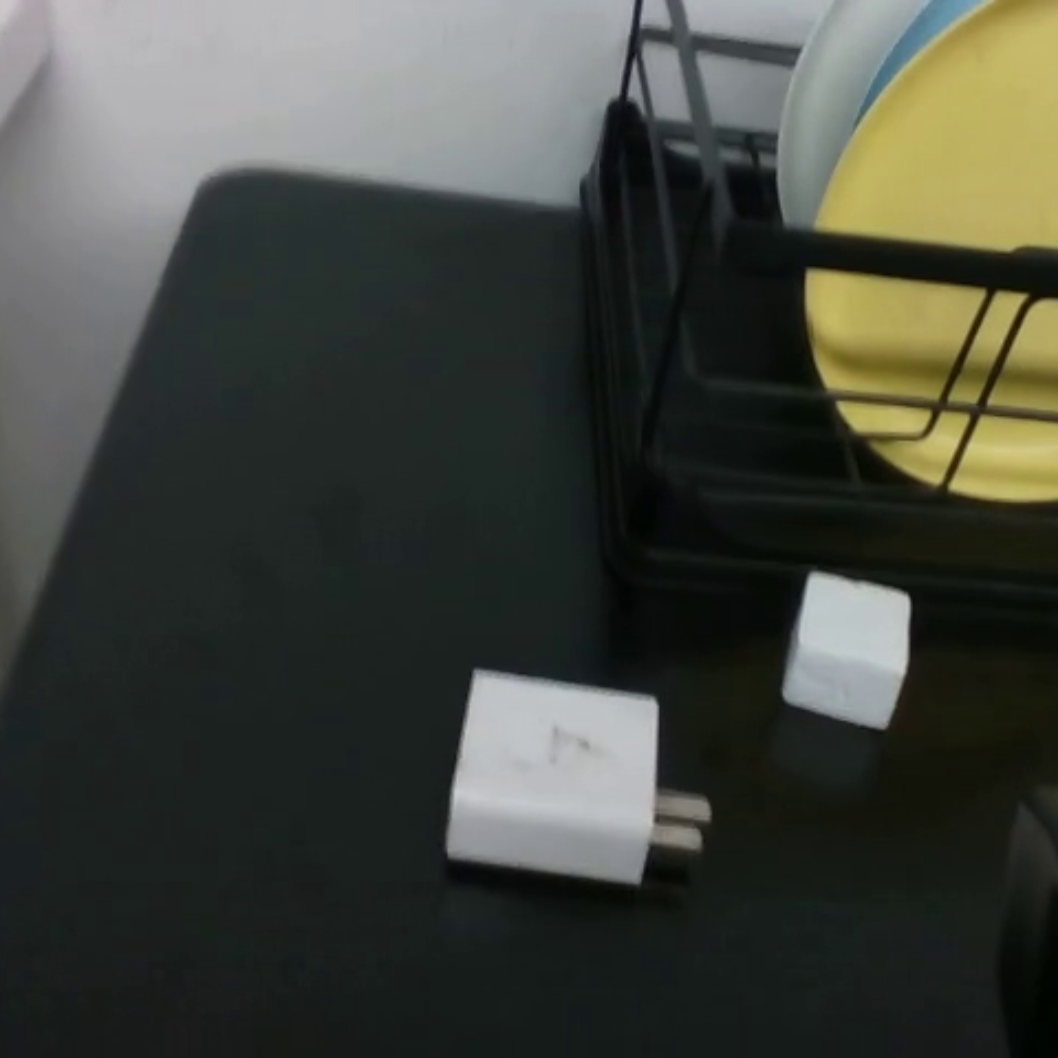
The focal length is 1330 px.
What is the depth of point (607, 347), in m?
0.547
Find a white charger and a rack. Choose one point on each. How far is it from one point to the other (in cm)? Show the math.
White charger: at (554, 794), depth: about 35.4 cm
Rack: at (735, 483), depth: about 47.3 cm
Gap in the image plane: about 10.7 cm
Depth gap = 47.3 - 35.4 = 11.9 cm
Total distance = sqrt(gap in the image plane^2 + depth gap^2) = sqrt(10.7^2 + 11.9^2) = 16.0 cm
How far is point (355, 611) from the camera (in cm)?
43.4
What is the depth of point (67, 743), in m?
0.377
